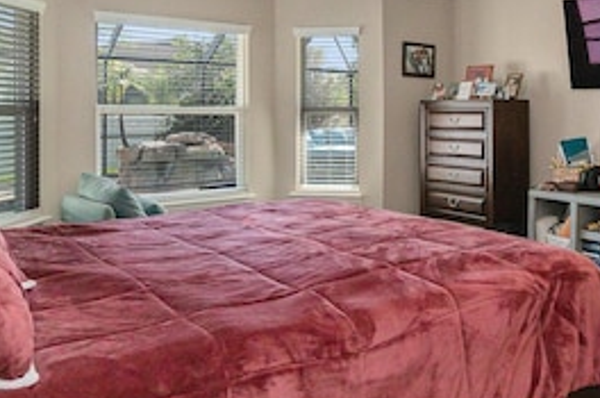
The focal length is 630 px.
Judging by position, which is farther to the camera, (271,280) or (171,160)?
(171,160)

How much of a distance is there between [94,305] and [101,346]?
1.16 ft

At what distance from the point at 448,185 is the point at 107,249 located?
3.18 m

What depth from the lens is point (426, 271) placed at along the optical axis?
6.98 ft

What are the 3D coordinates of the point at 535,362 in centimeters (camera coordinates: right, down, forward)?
(77, 54, 205)

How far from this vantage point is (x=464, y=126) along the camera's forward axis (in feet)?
16.6

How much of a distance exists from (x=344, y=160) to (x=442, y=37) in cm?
146

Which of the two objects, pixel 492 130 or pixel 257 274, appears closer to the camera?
pixel 257 274

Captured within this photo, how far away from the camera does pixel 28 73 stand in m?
4.82

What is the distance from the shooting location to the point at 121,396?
1.52 m

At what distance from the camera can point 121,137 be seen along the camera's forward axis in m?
5.31

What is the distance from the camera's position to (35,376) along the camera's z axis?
4.96 ft

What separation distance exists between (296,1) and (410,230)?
3.37m

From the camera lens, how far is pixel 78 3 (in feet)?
16.3

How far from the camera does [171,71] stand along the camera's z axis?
5.40 m

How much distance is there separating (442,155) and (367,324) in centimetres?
374

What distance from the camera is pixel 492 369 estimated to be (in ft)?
6.44

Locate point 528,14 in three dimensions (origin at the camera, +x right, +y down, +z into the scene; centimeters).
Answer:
(189, -153, 489)

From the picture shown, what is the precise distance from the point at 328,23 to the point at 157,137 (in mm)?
1660

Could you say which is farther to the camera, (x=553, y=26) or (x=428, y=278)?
(x=553, y=26)

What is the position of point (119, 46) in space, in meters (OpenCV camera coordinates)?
(-1.31, -1.19, 5.21)

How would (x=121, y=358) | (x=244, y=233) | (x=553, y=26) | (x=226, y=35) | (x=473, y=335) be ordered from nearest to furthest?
(x=121, y=358) < (x=473, y=335) < (x=244, y=233) < (x=553, y=26) < (x=226, y=35)

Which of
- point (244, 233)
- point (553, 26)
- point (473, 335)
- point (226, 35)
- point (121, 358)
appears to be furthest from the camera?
point (226, 35)
